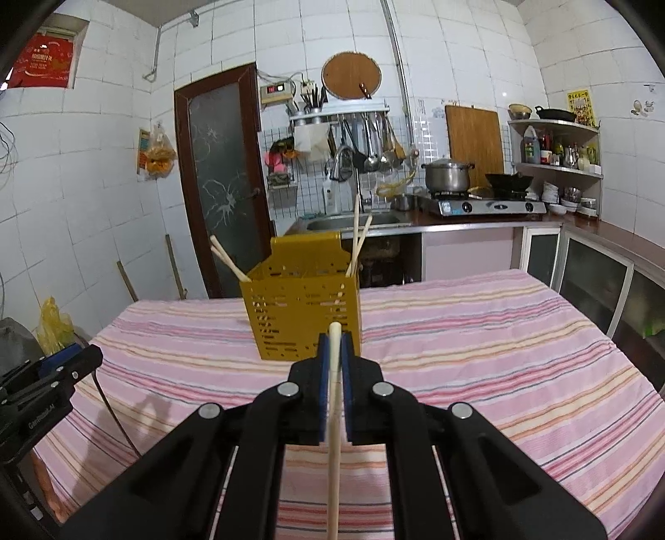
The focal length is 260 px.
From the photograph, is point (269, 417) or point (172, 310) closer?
point (269, 417)

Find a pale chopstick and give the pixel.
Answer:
(333, 416)

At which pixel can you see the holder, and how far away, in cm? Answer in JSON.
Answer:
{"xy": [301, 314], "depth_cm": 32.3}

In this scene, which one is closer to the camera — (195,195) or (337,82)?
(337,82)

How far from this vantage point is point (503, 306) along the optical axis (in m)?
0.384

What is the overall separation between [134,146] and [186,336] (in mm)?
1671

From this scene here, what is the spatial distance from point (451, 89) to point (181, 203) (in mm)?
2048

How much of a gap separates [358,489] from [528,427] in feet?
0.607

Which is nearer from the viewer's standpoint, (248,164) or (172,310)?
(172,310)

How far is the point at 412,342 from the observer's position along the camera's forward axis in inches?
13.91

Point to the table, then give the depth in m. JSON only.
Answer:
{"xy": [499, 353], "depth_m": 0.289}

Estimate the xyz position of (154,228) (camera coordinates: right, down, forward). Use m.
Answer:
(-1.294, -0.324, 1.510)

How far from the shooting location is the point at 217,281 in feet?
5.952

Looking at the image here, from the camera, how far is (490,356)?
0.290 m

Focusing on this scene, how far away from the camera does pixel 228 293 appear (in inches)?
72.82

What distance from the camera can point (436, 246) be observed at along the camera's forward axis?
3.566ft

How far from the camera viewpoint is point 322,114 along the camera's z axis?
128.7cm

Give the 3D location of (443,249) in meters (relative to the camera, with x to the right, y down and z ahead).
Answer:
(0.503, -0.106, 1.098)

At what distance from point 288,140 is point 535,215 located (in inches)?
57.72

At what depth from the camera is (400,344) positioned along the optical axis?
1.160ft
